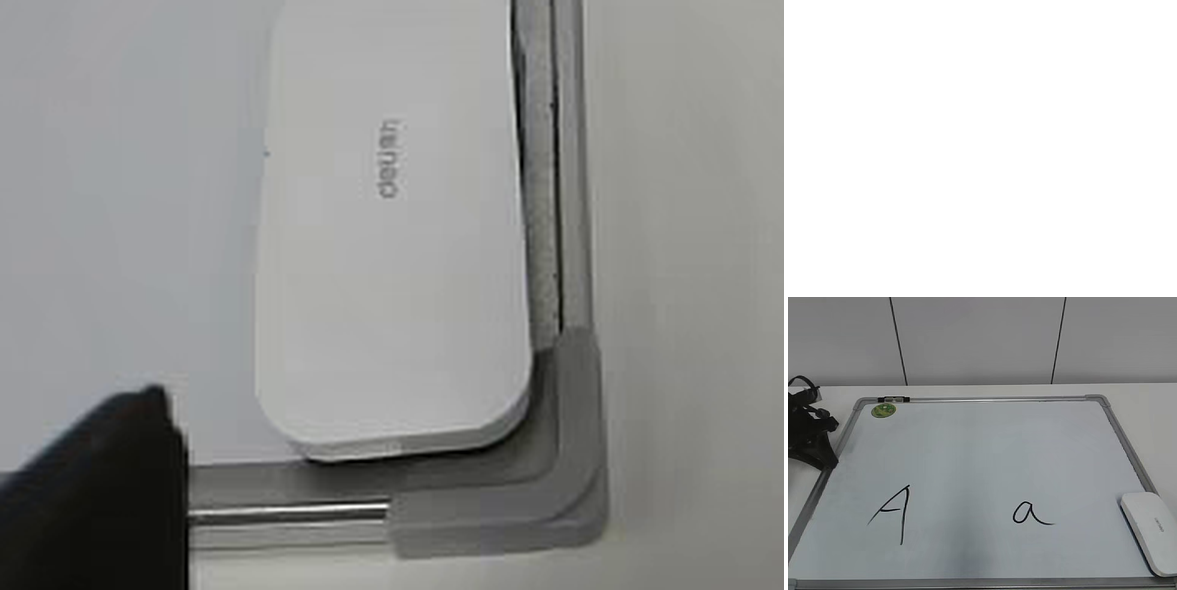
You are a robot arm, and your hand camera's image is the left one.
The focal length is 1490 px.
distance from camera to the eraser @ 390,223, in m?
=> 0.31 m
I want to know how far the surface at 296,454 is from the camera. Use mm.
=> 314 mm
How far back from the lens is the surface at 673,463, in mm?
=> 304 mm
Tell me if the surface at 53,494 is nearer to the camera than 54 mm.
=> No
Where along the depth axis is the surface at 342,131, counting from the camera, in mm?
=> 329 mm
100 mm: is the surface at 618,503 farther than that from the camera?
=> Yes
